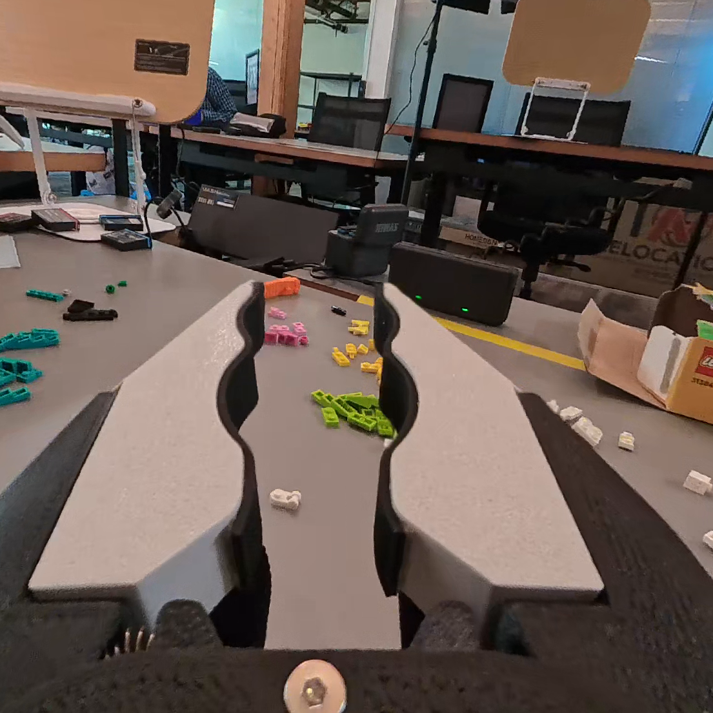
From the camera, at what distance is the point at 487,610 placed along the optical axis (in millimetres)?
66

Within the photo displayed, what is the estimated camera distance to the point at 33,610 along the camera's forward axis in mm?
60

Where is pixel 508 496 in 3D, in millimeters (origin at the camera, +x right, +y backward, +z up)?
(21, -77, -20)

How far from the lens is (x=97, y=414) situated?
87 mm

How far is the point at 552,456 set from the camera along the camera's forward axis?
84 mm

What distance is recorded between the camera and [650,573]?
0.225ft

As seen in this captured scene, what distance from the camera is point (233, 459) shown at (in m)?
0.081

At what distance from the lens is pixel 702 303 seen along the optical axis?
450mm

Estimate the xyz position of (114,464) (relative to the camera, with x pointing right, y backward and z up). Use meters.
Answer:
(-0.038, -0.078, -0.017)

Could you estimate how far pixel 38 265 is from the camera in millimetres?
512

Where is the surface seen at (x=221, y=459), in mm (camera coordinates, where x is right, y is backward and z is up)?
(-22, -80, -16)

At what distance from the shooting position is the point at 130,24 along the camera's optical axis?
62.9cm
